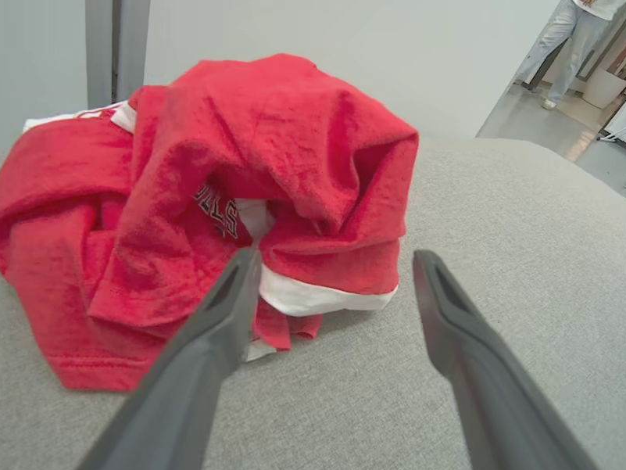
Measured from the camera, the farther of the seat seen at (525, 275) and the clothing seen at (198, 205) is the seat.
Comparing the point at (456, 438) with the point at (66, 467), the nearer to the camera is the point at (66, 467).
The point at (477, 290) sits 13.5 inches from the camera.
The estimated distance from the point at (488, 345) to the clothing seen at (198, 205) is 5.8 inches.
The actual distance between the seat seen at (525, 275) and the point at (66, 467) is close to 15.7 inches.
